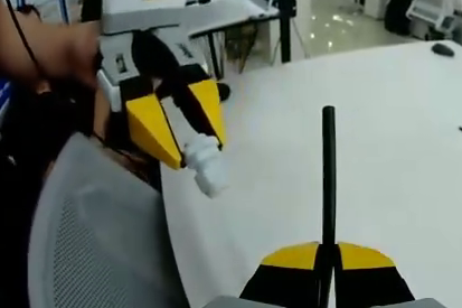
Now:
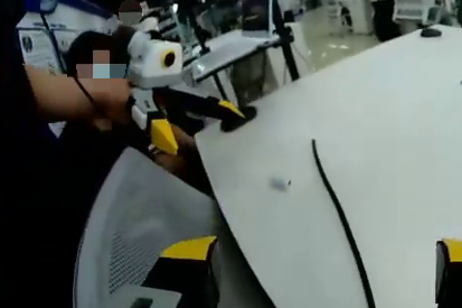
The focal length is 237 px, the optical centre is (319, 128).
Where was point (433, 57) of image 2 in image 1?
[436, 81]
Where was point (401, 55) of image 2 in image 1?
[404, 67]
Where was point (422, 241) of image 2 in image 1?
out of view
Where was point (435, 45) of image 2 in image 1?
[443, 66]
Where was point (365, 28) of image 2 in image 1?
[375, 13]
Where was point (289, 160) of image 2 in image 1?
[246, 170]
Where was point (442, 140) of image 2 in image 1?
[416, 198]
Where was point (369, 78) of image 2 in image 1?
[362, 87]
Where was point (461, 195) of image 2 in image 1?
[412, 272]
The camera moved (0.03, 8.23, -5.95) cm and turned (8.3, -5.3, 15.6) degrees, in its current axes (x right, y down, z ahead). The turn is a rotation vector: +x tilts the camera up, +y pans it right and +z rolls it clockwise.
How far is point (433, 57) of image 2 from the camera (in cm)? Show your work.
In image 1: (436, 81)
Lens distortion: too large to triangulate
Depth by eye ≈ 66.0 cm
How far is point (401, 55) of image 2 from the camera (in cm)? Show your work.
In image 1: (404, 67)
Lens distortion: too large to triangulate
Depth by eye ≈ 72.5 cm
